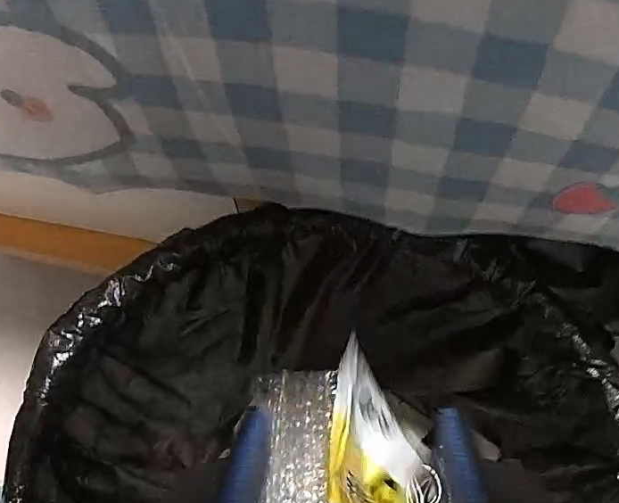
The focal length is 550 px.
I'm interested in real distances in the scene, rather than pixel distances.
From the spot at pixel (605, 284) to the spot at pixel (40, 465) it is 29.6 cm.
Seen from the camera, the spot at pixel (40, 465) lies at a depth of 21.2 cm.
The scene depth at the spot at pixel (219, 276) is 25.2 cm.
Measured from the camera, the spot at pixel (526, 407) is 23.9 cm away.
